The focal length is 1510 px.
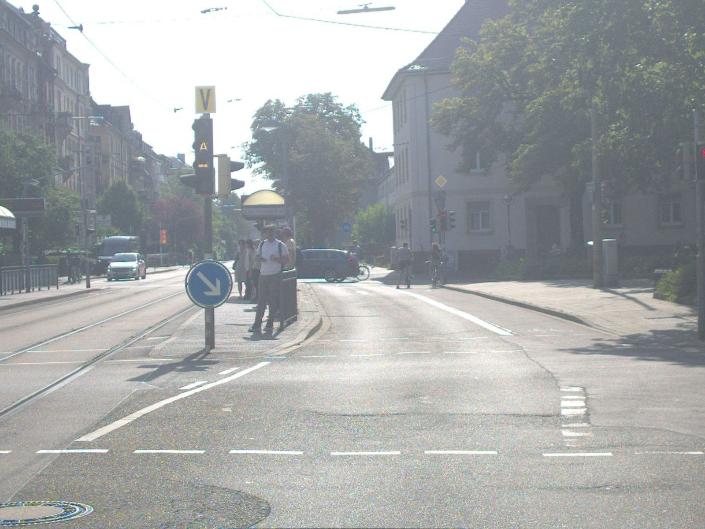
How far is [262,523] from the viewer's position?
8095 mm

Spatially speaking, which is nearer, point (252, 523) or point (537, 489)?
point (252, 523)

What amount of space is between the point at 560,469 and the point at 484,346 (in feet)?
41.0

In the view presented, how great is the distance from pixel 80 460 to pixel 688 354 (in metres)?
11.5

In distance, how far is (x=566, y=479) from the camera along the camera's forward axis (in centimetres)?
974

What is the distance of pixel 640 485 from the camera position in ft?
31.2

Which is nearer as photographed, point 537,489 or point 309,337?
point 537,489

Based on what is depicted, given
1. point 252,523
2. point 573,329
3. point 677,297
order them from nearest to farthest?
point 252,523 → point 573,329 → point 677,297

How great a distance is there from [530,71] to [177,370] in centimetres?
5128

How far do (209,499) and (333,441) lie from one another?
2.89 meters

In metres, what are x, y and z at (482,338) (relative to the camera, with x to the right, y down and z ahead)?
(2.17, 1.23, 25.20)

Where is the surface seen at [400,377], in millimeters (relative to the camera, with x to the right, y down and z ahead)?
(544, 1263, 17051)

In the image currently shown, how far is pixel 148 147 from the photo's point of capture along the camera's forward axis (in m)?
21.3

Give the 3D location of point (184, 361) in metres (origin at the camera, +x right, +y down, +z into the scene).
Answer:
(-2.20, 1.27, 19.81)

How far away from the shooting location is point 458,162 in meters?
76.7

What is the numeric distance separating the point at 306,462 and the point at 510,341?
13571mm

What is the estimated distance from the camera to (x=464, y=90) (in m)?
76.4

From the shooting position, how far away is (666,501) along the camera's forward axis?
8.94 m

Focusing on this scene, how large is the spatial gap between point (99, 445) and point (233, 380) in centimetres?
551

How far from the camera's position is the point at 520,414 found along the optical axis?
531 inches

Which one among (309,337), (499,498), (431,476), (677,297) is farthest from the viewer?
(677,297)

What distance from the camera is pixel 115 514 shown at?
8.32 meters

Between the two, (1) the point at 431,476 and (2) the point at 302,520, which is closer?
(2) the point at 302,520
